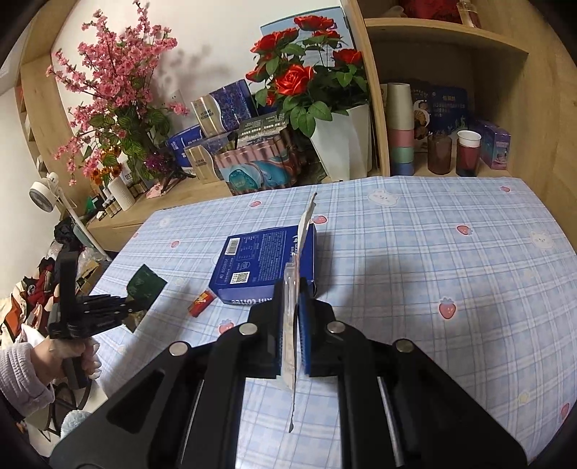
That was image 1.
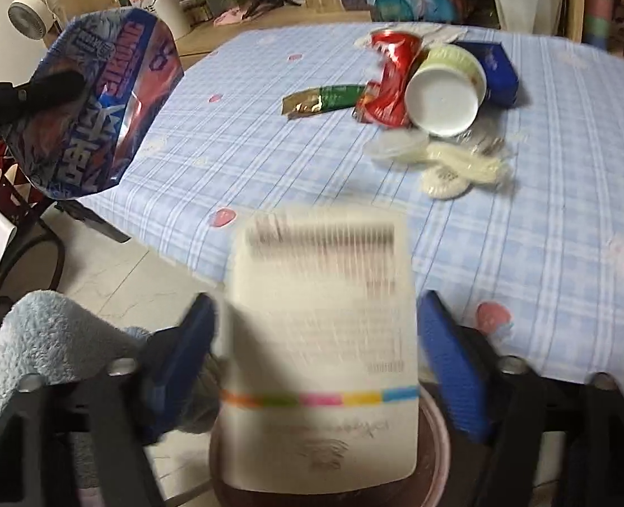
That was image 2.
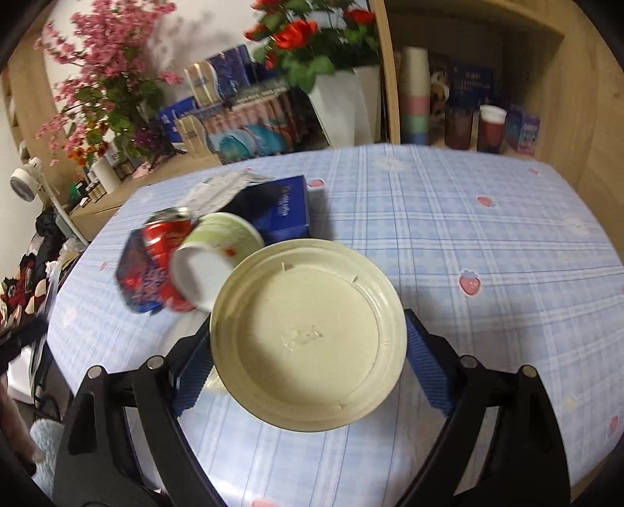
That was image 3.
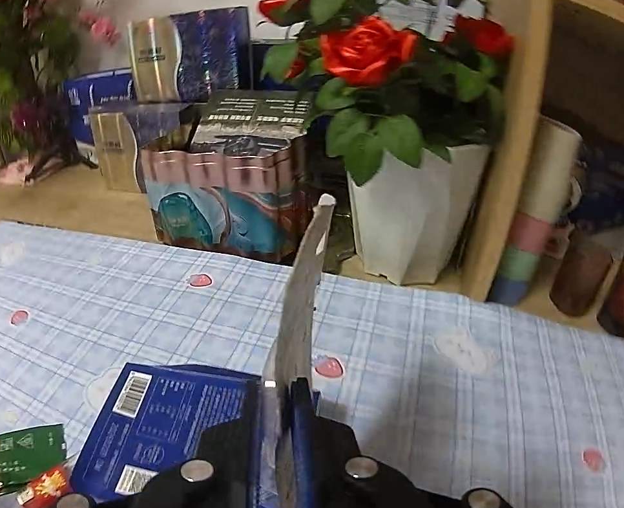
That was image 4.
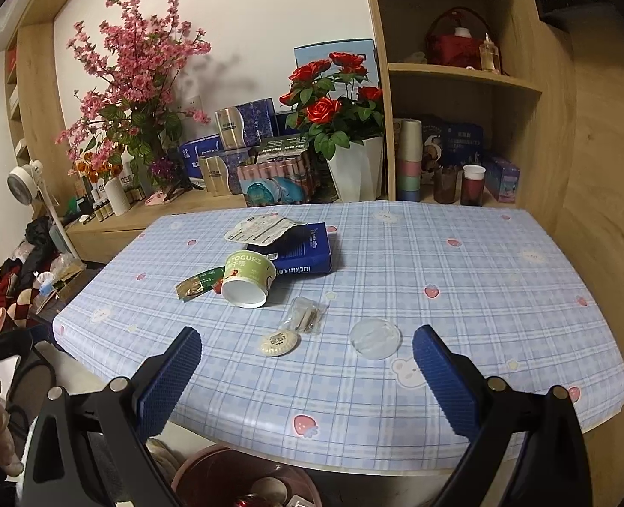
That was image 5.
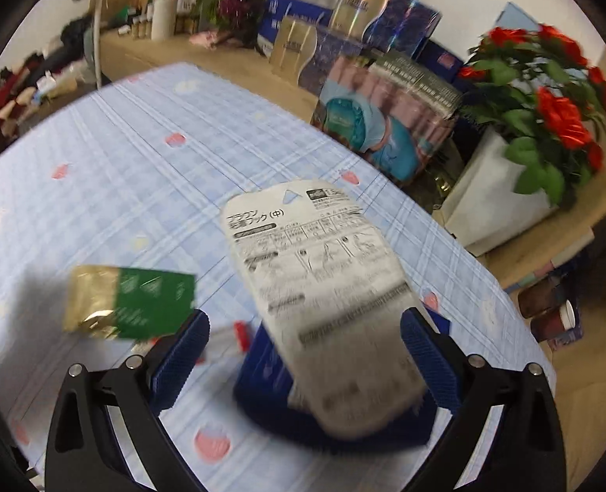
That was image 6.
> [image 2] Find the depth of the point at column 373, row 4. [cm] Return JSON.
{"value_cm": 57.0}
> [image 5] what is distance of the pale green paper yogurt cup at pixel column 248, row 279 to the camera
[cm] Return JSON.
{"value_cm": 37.0}
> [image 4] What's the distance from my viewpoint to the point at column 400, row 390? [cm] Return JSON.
{"value_cm": 32.3}
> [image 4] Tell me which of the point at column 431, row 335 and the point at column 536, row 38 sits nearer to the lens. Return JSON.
{"value": "point at column 536, row 38"}
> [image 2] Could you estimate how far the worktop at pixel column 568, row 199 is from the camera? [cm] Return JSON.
{"value_cm": 24.2}
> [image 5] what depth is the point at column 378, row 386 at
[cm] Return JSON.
{"value_cm": 27.5}
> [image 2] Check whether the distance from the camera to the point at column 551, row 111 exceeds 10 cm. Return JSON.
{"value": true}
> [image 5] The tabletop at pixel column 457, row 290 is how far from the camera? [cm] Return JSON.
{"value_cm": 37.8}
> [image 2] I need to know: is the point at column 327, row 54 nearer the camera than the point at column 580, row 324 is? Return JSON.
{"value": false}
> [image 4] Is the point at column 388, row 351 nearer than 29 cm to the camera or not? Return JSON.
{"value": false}
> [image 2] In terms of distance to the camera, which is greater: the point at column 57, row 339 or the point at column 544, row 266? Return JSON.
{"value": "point at column 57, row 339"}
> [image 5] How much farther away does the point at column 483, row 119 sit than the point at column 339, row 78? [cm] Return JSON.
{"value_cm": 9.3}
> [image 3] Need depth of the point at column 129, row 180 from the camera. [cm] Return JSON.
{"value_cm": 89.1}
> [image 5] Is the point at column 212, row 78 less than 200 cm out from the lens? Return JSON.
{"value": true}
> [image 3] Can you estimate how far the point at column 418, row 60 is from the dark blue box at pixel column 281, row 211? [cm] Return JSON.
{"value_cm": 40.1}
